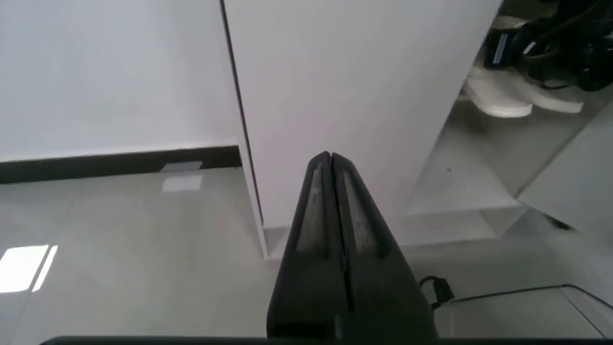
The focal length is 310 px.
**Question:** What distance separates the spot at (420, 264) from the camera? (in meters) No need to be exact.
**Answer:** 0.53 m

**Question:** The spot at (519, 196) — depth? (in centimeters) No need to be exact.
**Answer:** 44 cm

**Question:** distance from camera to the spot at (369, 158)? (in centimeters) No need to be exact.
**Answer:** 36 cm

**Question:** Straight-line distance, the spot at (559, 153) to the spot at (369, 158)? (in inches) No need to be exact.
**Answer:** 9 in

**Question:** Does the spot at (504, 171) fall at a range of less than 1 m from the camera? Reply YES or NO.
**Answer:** YES

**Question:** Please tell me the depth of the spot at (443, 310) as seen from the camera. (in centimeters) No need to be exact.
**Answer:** 48 cm

